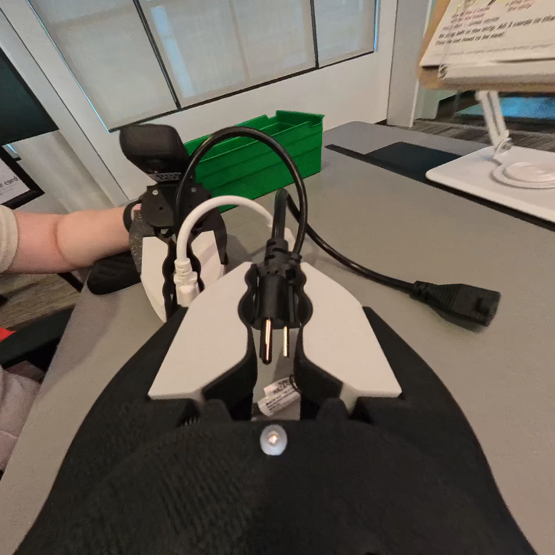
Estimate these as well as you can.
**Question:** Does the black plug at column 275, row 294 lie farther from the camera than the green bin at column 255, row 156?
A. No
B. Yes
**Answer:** A. No

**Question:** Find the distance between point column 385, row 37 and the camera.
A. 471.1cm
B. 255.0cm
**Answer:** B. 255.0cm

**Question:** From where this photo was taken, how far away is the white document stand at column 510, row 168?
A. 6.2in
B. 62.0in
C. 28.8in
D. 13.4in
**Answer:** D. 13.4in

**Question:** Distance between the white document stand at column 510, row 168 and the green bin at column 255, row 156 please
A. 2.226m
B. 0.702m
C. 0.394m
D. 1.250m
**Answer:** C. 0.394m

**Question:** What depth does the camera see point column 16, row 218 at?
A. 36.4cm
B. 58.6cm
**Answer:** A. 36.4cm

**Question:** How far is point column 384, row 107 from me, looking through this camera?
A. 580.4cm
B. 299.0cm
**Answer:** B. 299.0cm

